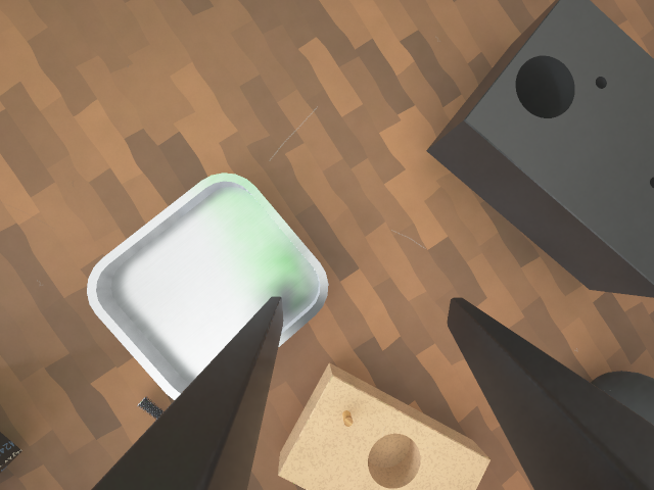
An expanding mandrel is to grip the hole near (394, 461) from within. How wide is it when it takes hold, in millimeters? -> 28 mm.
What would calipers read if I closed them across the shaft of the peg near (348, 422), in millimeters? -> 4 mm.
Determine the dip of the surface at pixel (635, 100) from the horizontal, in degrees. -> 0 degrees.
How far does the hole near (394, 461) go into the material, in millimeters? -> 15 mm.
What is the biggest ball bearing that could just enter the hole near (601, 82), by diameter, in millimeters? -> 6 mm.
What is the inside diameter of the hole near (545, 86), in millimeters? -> 30 mm.
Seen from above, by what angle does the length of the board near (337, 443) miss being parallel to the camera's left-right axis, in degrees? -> 29 degrees.
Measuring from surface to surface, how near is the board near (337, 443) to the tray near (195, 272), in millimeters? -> 29 mm.
